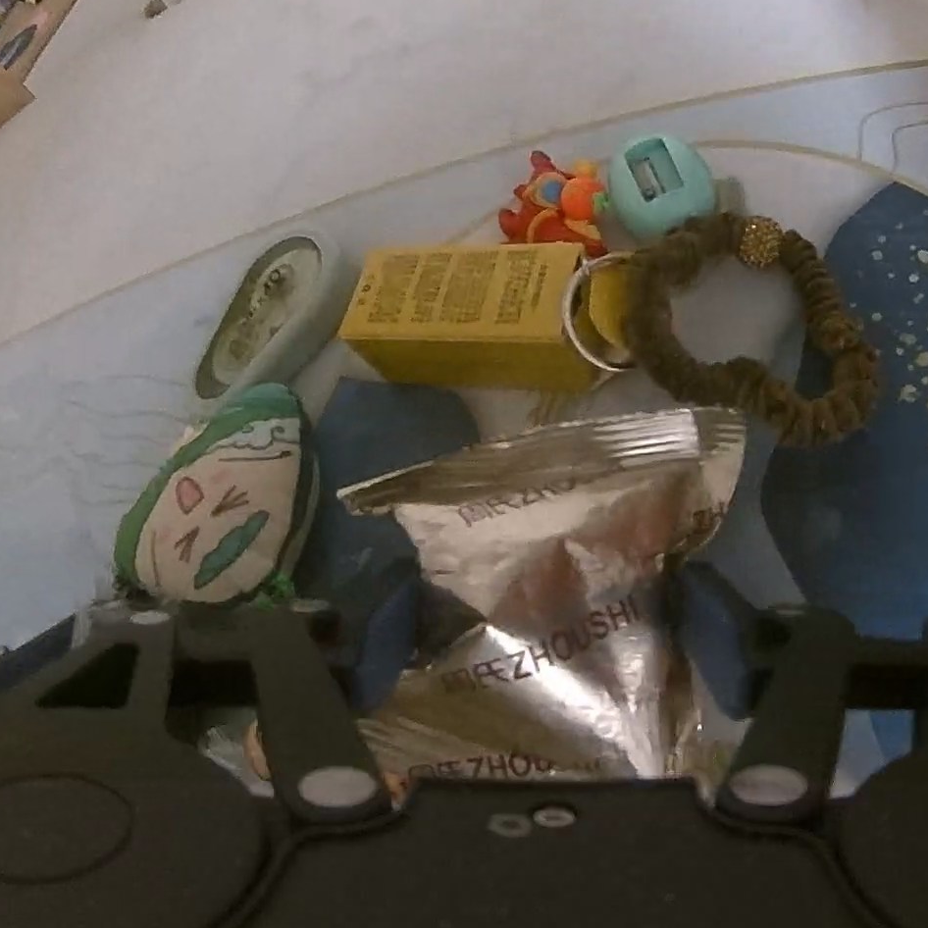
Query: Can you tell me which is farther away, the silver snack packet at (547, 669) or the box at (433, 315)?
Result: the box
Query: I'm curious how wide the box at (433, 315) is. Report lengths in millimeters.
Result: approx. 40 mm
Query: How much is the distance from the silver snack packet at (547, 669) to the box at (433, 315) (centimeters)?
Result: approx. 10.6 cm
